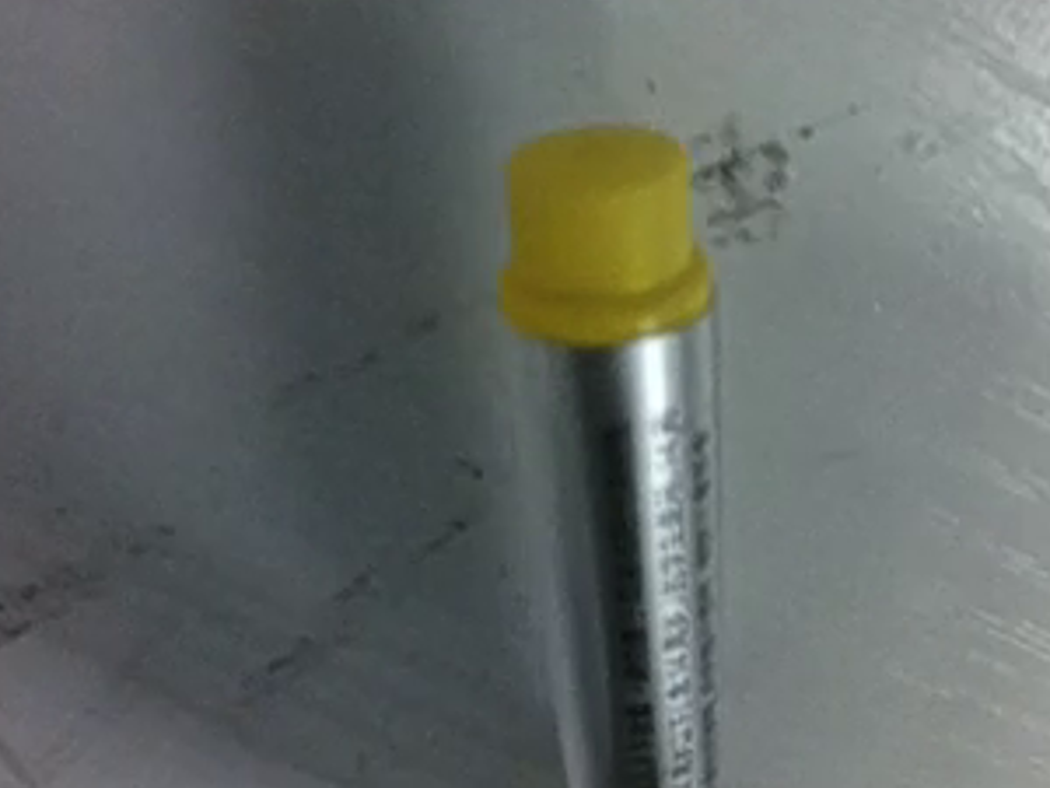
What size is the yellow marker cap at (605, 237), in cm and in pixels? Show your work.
Physical size ≈ 1.1 cm
Opposite edges: (605, 127), (605, 344)
Size in pixels = 344 − 127 = 217 px
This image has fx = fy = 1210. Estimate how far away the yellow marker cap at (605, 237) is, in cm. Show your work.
Distance = focal length × physical size ÷ size in pixels = 1210 × 1.1 ÷ 217 = 6.1 cm
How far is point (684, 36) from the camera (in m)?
0.071
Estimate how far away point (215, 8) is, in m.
0.072
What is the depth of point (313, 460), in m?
0.087
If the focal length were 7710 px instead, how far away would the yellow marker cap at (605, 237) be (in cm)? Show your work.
Distance = focal length × physical size ÷ size in pixels = 7710 × 1.1 ÷ 217 = 39.1 cm
